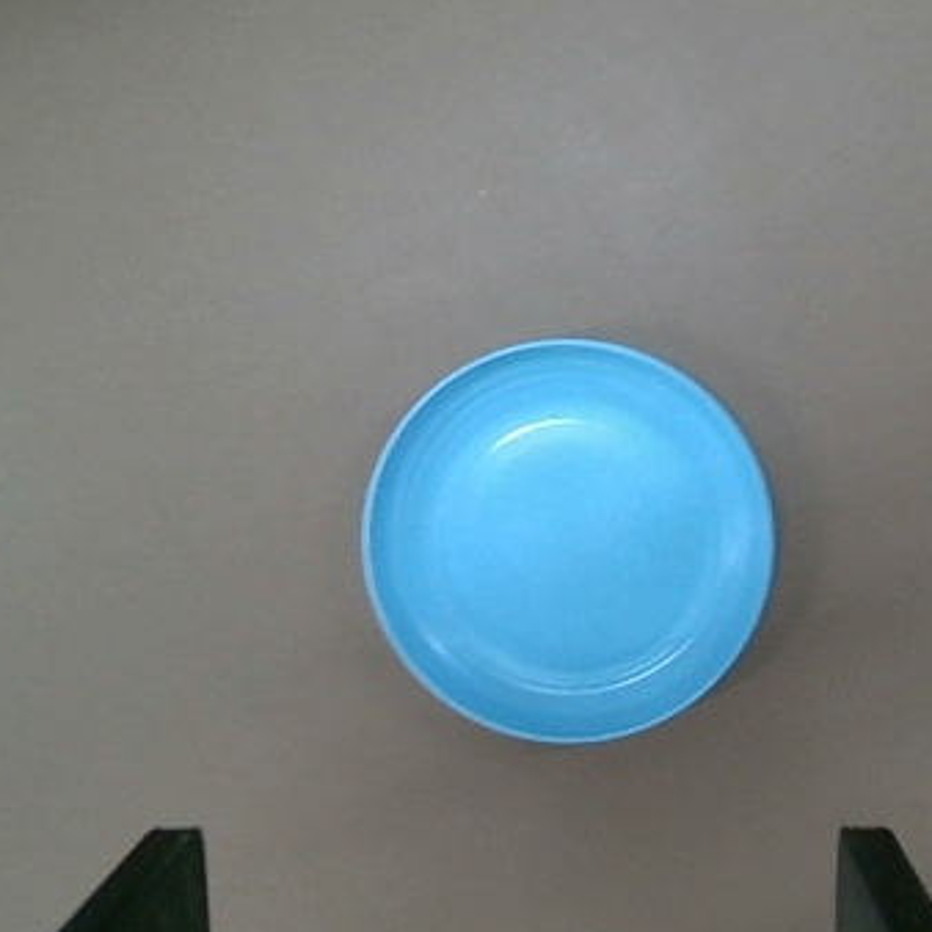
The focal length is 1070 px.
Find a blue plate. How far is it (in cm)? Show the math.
Pixel: (569, 522)
Opposite edges: (386, 632), (751, 450)
Size in the image = sqrt((751 - 386)^2 + (632 - 450)^2) = 408 px
Actual size: about 19.9 cm
Distance from the camera = focal length * actual size / size in the image = 1070 * 19.9 / 408 = 52.2 cm
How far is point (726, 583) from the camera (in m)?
0.525
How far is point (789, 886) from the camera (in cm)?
55.4
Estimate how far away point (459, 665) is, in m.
0.535
